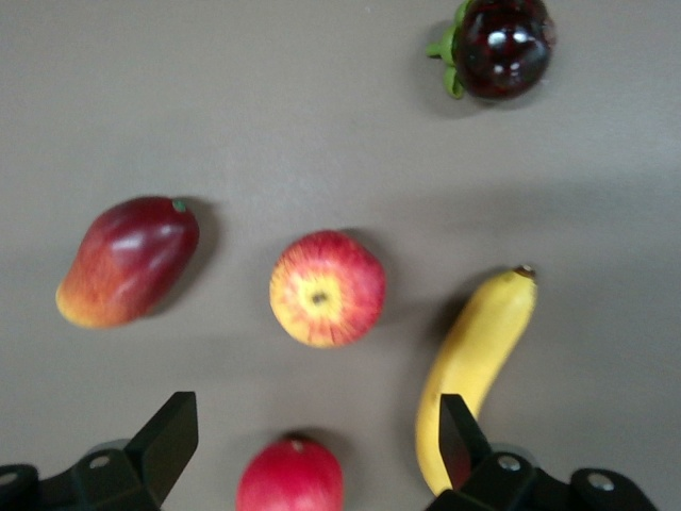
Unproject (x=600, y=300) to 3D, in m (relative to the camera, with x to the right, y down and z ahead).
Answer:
(0.180, 0.029, 0.287)

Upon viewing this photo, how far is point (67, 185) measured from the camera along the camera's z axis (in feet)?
1.058

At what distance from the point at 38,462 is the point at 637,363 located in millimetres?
496

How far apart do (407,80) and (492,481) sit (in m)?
0.255

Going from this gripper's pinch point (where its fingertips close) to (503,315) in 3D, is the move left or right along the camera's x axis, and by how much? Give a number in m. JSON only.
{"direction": "right", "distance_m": 0.112}

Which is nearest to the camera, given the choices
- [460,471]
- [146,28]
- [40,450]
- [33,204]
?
[460,471]

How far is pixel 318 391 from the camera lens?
322 mm

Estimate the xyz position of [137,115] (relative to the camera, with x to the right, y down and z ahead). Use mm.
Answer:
(-155, -109, 308)

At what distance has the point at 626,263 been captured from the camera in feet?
0.924

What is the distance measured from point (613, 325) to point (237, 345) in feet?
0.909

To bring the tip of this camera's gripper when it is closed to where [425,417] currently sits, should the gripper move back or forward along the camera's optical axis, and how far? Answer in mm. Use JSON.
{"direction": "forward", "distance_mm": 115}

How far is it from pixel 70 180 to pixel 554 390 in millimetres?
402

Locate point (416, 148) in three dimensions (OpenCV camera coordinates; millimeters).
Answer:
(51, -78, 288)

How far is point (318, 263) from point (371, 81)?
13.6 cm

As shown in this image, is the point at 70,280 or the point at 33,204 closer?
the point at 70,280

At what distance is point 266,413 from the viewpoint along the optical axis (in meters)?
0.330

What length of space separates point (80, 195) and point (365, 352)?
0.837 ft

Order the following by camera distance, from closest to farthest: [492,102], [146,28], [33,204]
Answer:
[492,102], [146,28], [33,204]

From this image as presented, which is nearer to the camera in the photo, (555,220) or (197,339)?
(555,220)

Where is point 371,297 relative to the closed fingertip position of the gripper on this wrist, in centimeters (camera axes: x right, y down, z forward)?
(2.7, -4.0, 8.4)

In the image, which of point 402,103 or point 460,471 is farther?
point 402,103

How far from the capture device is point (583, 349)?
11.55 inches

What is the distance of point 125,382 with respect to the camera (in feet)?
1.121

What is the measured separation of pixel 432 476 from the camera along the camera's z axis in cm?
28.0

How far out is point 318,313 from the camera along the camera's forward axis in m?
0.248

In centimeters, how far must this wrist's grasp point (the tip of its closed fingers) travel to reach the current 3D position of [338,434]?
17.8

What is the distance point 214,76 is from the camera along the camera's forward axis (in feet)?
0.974
